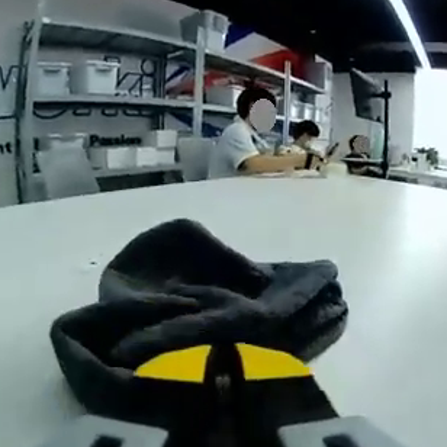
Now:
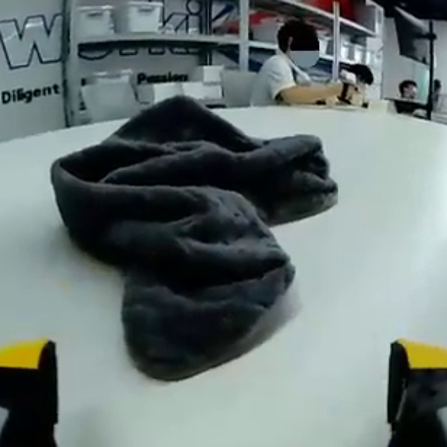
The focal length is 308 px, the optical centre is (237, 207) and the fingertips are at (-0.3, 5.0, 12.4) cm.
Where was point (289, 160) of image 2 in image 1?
[311, 298]
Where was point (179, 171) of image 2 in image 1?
[207, 336]
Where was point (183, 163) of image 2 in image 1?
[213, 327]
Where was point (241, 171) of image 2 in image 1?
[271, 324]
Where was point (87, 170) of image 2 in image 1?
[95, 334]
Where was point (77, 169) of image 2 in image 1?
[83, 333]
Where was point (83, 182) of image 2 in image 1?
[95, 354]
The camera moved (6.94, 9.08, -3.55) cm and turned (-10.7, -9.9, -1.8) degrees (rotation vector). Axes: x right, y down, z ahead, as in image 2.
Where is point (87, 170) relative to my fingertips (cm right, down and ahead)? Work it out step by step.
Same point in image 1: (95, 334)
Lens distortion: too large to triangulate
Depth ~ 28.1 cm
Right of the camera ~ -15.0 cm
Down from the camera ~ -3.7 cm
From the fingertips = (right, down, depth) - fingertips = (-15.0, -3.7, 28.1) - (-0.3, 5.0, 12.4) = (-14.7, -8.7, 15.7) cm
If I closed now, would that point be between the fingertips? no
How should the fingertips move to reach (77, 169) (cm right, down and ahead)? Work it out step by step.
Same point in image 1: (83, 333)
Lens distortion: too large to triangulate
Depth ~ 27.7 cm
Right of the camera ~ -16.0 cm
Down from the camera ~ -3.8 cm
From the fingertips = (right, down, depth) - fingertips = (-16.0, -3.8, 27.7) - (-0.3, 5.0, 12.4) = (-15.7, -8.8, 15.3) cm
If I closed now, would that point be between the fingertips? no
